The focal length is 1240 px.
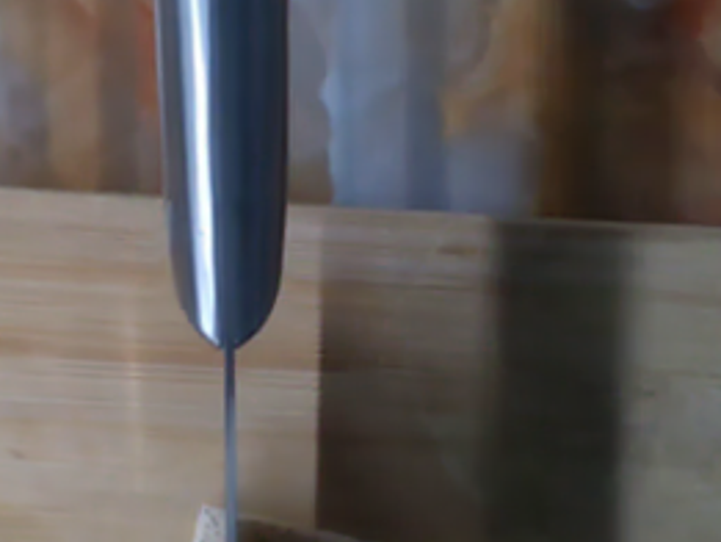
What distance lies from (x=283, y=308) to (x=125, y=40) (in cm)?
8.2

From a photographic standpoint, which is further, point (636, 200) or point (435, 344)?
point (636, 200)

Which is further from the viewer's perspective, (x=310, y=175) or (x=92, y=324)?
(x=310, y=175)

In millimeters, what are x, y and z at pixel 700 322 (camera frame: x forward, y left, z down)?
(309, -82, 12)

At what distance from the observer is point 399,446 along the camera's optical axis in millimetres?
304

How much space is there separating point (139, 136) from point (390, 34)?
7.0 cm

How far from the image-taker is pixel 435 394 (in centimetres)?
30.5

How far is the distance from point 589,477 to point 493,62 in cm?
10.7

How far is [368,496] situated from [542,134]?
4.02 inches

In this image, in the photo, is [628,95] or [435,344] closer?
[435,344]

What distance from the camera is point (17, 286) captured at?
30.0cm

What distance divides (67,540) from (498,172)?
14.2cm

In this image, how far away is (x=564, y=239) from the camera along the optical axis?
1.013 feet

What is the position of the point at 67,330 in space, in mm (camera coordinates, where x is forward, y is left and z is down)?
(300, 72, 14)

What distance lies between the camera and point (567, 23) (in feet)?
1.070

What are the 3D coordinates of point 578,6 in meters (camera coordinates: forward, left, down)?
(0.326, -0.055, -0.067)

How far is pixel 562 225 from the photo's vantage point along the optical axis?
310 mm

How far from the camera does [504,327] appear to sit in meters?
0.307

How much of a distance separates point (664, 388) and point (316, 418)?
8.4 centimetres

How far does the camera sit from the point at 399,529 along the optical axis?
0.304 metres

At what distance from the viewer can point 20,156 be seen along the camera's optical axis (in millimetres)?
317
